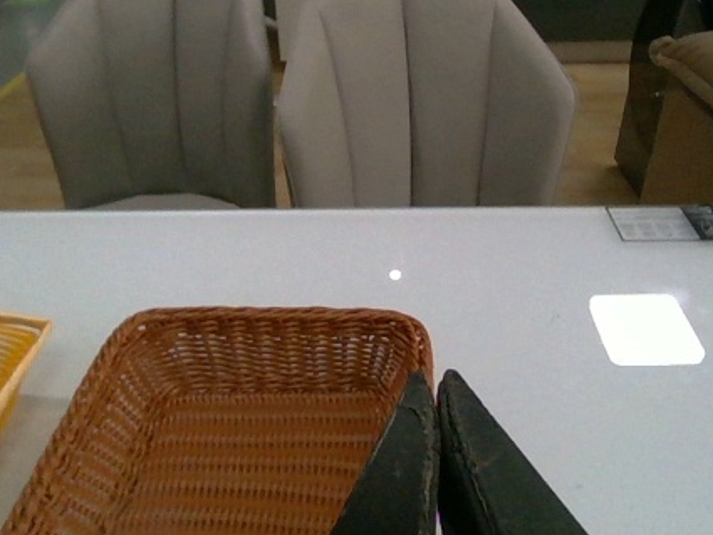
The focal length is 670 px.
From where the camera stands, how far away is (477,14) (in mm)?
1028

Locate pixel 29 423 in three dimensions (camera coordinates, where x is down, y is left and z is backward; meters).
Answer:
(0.125, 0.261, -0.547)

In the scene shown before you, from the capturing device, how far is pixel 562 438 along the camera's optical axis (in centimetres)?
52.3

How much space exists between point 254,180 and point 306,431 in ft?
2.70

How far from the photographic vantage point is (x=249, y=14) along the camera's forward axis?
1.14 m

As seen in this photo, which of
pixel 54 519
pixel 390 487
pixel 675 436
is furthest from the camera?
pixel 675 436

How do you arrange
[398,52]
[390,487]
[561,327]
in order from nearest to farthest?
[390,487] < [561,327] < [398,52]

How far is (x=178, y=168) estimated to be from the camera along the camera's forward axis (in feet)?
4.46

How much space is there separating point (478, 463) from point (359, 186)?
1.09 metres

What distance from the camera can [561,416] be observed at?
543 millimetres

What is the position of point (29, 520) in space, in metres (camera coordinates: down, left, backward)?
(0.150, 0.194, -0.407)

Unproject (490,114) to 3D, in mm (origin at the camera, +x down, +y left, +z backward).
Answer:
(-252, -222, -1085)

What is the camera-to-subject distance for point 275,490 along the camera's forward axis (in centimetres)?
47.5

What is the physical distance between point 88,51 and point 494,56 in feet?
2.43

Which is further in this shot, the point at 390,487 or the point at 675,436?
the point at 675,436

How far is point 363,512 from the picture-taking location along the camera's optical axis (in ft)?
0.23

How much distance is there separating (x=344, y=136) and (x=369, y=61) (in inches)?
5.05

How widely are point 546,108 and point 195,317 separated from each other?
698 mm

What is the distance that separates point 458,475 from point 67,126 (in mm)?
1349

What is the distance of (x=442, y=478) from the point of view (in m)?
0.09

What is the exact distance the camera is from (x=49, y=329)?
0.55 m

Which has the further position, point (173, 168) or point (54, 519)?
point (173, 168)

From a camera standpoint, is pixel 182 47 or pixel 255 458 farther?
pixel 182 47
